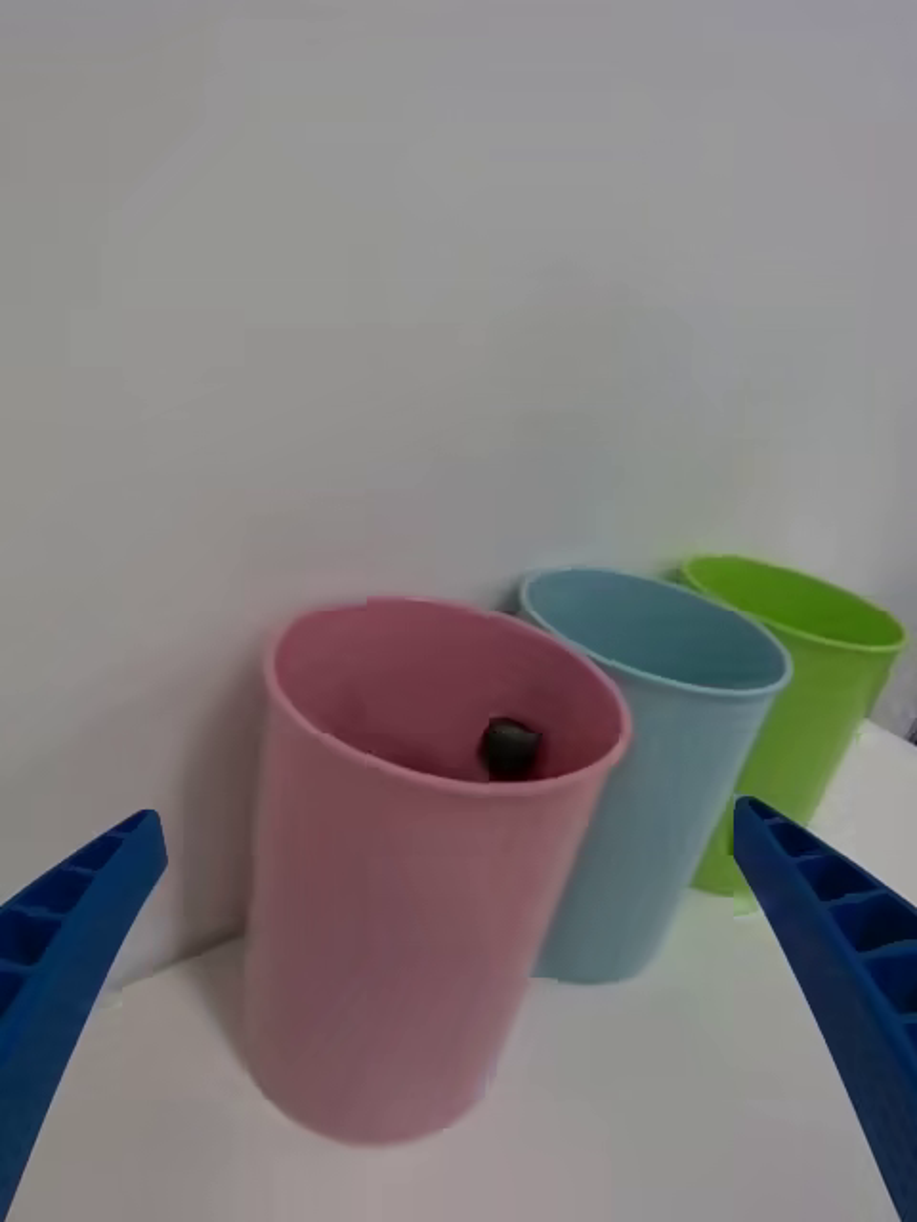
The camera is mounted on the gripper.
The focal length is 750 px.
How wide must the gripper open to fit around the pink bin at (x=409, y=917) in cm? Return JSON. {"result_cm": 14.1}
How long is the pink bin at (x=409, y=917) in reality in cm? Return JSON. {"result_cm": 26.7}
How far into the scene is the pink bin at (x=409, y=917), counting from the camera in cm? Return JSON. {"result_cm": 30.0}
